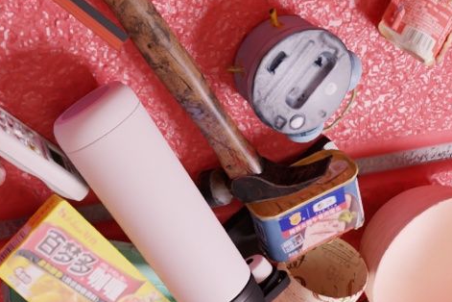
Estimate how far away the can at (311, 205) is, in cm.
76.6
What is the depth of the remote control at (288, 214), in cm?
80.3
